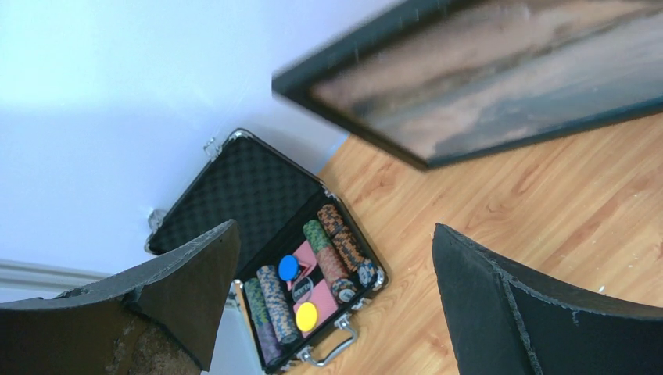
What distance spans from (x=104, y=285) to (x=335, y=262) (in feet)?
1.683

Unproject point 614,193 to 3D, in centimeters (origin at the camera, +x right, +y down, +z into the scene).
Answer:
(33.1, 0.3, 40.0)

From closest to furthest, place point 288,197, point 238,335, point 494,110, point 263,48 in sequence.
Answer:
point 494,110 < point 263,48 < point 288,197 < point 238,335

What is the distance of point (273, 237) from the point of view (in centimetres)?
69.9

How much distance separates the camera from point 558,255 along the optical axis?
1.361 ft

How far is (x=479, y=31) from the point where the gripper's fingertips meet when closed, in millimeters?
207

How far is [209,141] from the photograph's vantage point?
56.0 centimetres

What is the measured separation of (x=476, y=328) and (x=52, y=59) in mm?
565

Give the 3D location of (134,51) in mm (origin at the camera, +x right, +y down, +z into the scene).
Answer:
(-283, -194, 465)

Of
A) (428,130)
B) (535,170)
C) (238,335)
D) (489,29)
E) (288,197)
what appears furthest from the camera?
(238,335)

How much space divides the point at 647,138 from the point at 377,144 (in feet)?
1.051

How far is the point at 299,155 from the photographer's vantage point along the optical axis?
0.705 meters

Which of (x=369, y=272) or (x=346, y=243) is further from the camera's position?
(x=346, y=243)

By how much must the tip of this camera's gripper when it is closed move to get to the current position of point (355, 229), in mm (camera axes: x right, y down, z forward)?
(33, 51, 448)

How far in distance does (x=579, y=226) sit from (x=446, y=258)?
382 millimetres

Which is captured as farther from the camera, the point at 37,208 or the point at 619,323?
the point at 37,208

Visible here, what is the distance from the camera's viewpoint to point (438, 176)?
558 mm

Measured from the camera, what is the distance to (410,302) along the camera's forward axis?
51.7 centimetres

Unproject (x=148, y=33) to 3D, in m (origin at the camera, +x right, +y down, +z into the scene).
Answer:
(-0.260, -0.217, 0.461)

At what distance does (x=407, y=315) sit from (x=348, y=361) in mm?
132

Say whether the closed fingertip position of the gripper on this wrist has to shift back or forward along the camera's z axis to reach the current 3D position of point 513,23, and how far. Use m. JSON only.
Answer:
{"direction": "forward", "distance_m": 0.101}

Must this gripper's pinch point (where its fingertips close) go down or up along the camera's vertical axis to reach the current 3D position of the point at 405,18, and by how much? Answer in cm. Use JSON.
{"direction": "up", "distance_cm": 13.9}

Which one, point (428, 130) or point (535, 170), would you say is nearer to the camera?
point (428, 130)

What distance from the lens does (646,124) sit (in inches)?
15.83

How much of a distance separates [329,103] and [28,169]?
466mm

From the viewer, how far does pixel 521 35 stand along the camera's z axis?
264mm

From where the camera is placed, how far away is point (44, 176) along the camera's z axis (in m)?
0.499
